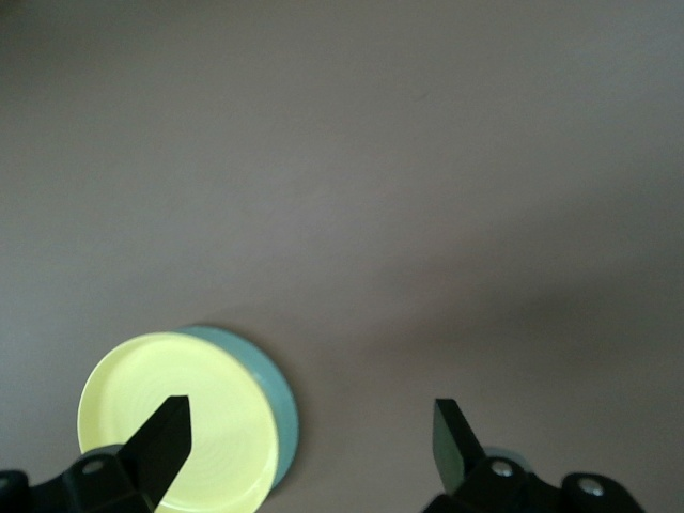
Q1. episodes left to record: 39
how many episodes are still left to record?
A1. 39 episodes

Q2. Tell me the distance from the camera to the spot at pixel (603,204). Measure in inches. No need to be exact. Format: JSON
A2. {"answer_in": 13}

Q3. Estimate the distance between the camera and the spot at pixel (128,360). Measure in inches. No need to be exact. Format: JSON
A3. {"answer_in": 14}

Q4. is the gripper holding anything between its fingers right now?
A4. no, the fingers are open with nothing held between them.

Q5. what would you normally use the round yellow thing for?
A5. it looks like a plate, so it's normally for serving or eating food.

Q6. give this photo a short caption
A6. two round dishes below a robot gripper

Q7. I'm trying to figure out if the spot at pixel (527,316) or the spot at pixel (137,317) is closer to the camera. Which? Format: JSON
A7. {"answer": "spot at pixel (527,316)"}

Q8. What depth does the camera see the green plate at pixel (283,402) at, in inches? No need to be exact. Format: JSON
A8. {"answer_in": 14}

